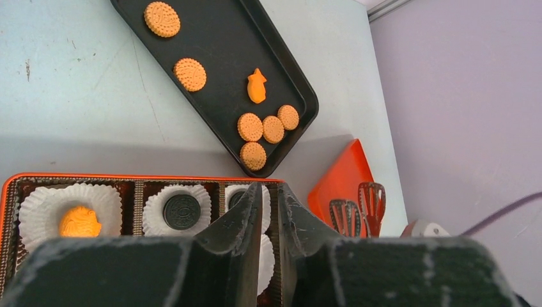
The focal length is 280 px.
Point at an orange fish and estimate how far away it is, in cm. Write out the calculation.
Pixel: (256, 79)
Endpoints: (256, 103), (257, 68)
Size in the image = sqrt((257 - 256)^2 + (103 - 68)^2) = 35 px
Actual size ≈ 6.3 cm
Distance = focal length * actual size / size in the image = 280 * 6.3 / 35 = 50.4 cm
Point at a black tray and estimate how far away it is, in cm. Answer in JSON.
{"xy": [228, 36], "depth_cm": 46.2}
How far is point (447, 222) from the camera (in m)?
0.766
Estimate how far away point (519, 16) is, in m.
0.607
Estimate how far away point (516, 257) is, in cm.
66.2
